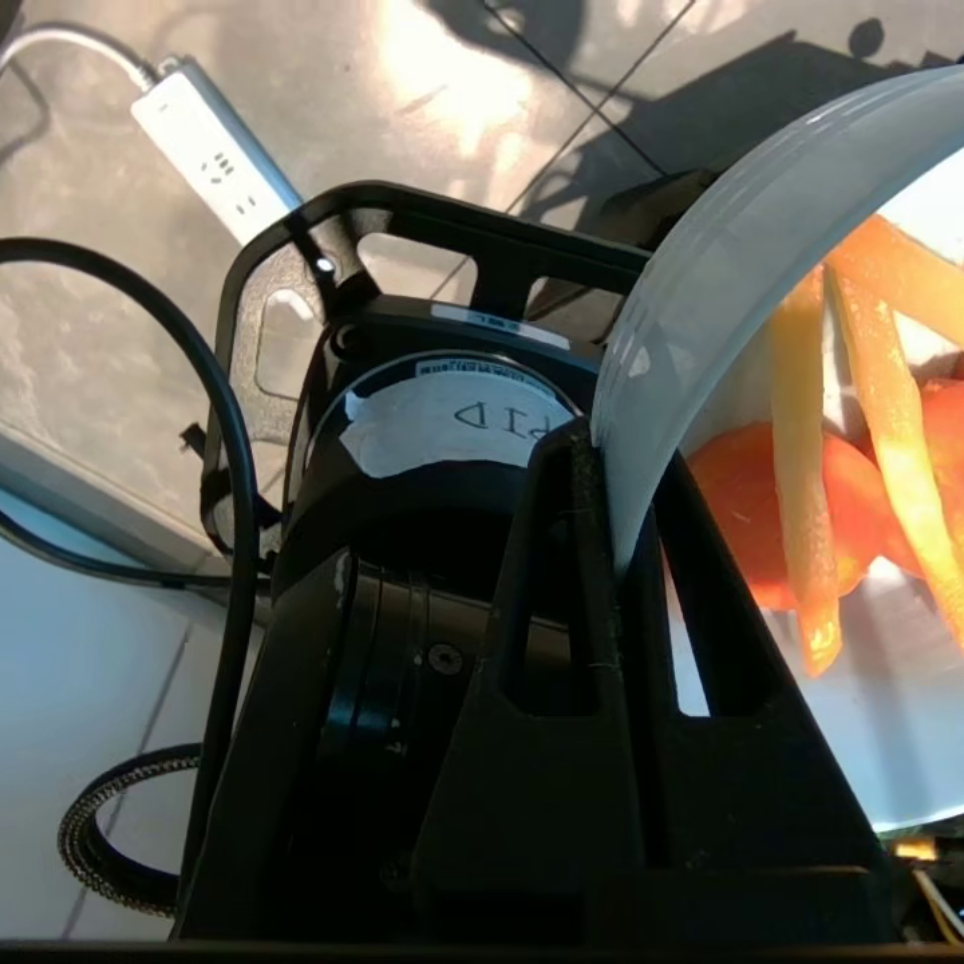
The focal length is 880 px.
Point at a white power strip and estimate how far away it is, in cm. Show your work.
Pixel: (185, 115)
Endpoints: (182, 174), (244, 125)
Span in pixels = √((244 − 182)² + (174 − 125)²) = 79 px
Physical span ≈ 6.4 cm
Distance = focal length × physical span / span in pixels = 880 × 6.4 / 79 = 71.3 cm
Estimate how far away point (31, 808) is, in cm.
69.5
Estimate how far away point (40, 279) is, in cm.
79.3
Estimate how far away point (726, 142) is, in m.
0.709
